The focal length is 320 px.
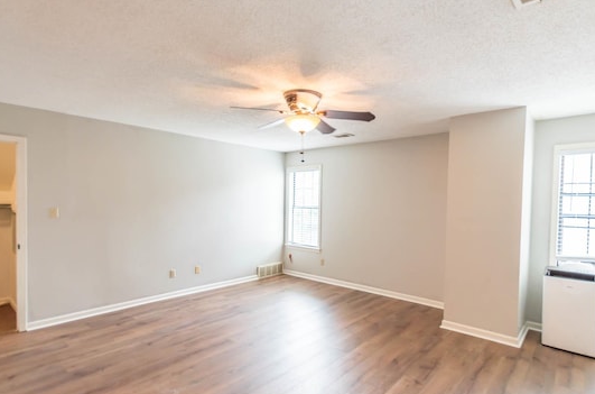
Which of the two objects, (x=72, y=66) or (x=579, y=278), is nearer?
(x=72, y=66)

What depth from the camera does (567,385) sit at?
2710 mm

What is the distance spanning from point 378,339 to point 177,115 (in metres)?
3.60

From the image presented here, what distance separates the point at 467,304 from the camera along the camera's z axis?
3753 mm

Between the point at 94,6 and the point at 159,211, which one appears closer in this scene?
the point at 94,6

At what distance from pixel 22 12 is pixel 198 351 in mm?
3070

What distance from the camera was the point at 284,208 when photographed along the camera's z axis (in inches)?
274

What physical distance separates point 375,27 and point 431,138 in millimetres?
3325

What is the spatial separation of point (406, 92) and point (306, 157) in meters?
3.63

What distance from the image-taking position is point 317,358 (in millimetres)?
3209

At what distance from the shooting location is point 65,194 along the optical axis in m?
4.17

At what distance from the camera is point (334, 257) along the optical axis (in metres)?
6.02

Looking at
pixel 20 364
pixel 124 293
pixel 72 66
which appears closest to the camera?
pixel 72 66

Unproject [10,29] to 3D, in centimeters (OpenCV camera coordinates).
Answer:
(-180, -105, 209)

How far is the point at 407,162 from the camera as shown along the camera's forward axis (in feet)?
16.6

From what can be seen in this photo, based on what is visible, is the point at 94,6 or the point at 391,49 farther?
the point at 391,49

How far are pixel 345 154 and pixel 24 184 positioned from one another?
457 cm

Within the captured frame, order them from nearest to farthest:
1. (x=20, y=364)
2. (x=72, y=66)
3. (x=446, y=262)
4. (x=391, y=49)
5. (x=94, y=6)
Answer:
(x=94, y=6)
(x=391, y=49)
(x=72, y=66)
(x=20, y=364)
(x=446, y=262)

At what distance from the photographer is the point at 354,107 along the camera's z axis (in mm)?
3505

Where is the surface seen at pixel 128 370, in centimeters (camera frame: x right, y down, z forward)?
(-152, 156, 301)

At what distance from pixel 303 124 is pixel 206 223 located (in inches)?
130

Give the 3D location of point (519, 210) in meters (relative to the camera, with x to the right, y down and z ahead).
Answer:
(2.40, 0.14, 3.38)

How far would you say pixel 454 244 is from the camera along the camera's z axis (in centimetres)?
384
